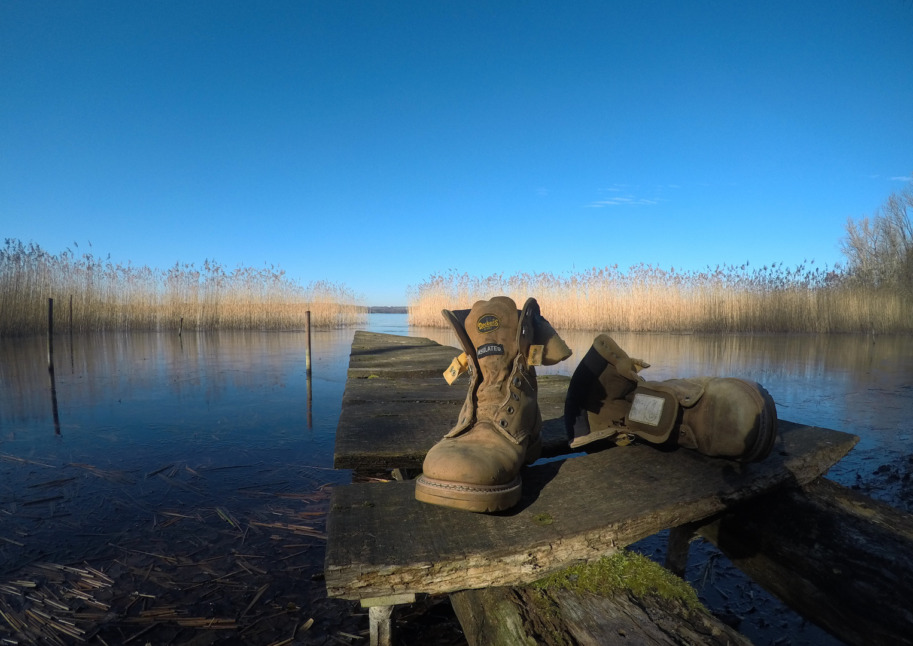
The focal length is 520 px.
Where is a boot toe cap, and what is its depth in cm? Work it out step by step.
Location: (474, 459)
Endpoints: (425, 460), (522, 458)
Span in pixels = sqrt((522 - 425)**2 + (460 - 458)**2) = 97 px
Actual span ~ 9.8 cm
Distance from the camera = focal length * actual span / span in pixels = 520 * 9.8 / 97 = 52.5 cm
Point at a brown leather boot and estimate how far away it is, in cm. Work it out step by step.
Location: (492, 408)
Endpoints: (466, 508), (527, 300)
Span in pixels = sqrt((527 - 466)**2 + (508 - 300)**2) = 217 px
Actual span ~ 25.6 cm
Distance from the camera = focal length * actual span / span in pixels = 520 * 25.6 / 217 = 61.3 cm
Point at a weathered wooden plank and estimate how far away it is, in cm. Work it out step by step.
Location: (548, 517)
Endpoints: (325, 564), (855, 444)
Span in pixels = sqrt((855 - 325)**2 + (564 - 444)**2) = 543 px
Actual span ~ 53.4 cm
Distance from the camera = focal length * actual span / span in pixels = 520 * 53.4 / 543 = 51.1 cm
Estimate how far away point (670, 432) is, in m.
0.646
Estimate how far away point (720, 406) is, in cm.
61.0
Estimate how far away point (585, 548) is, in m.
0.476
